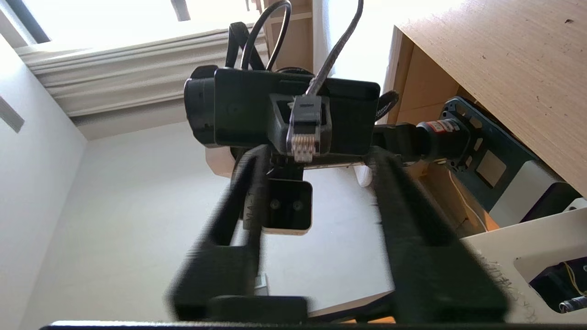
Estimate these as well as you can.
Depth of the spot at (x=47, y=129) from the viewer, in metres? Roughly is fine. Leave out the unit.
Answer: 2.30
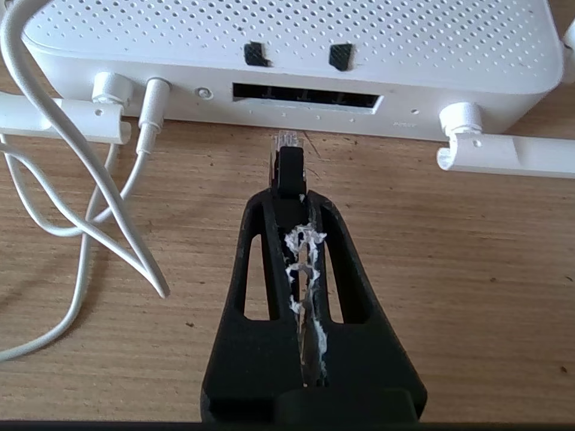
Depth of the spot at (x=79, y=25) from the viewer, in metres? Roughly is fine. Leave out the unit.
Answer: 0.13
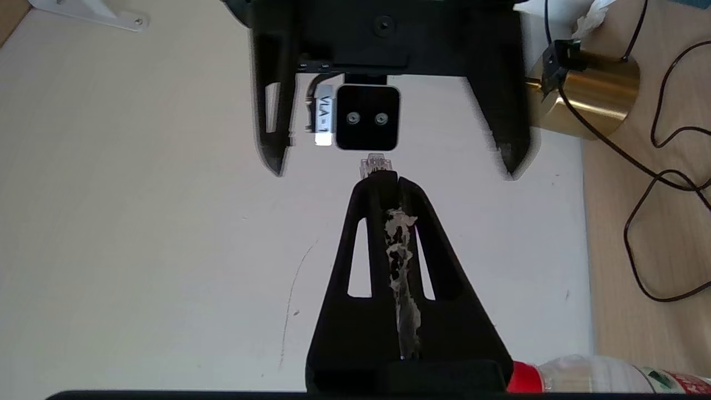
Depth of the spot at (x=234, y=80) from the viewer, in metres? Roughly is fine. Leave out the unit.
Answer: 0.52
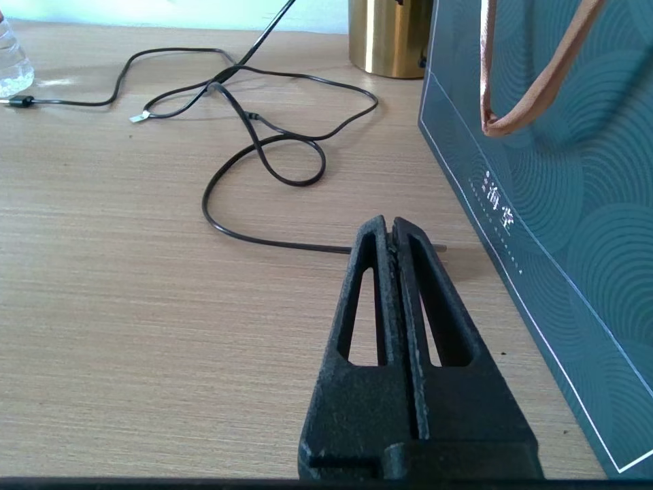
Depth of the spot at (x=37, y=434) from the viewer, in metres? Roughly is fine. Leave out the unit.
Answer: 0.24
